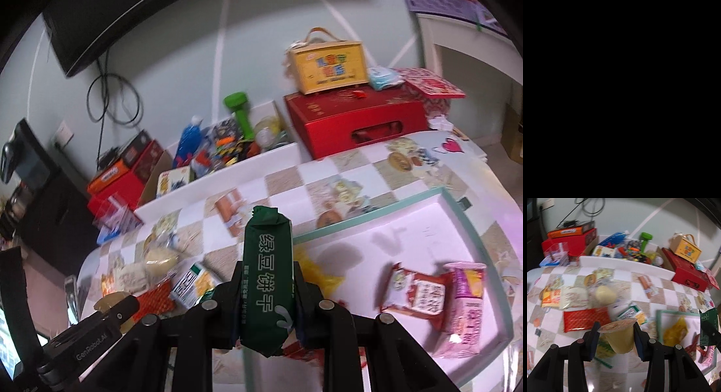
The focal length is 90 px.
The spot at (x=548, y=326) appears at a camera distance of seventeen centimetres.
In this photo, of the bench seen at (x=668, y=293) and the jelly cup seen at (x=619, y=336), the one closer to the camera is the jelly cup.
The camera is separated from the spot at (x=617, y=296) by twenty-three centimetres.
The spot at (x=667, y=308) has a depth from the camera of twenty-eight centimetres.
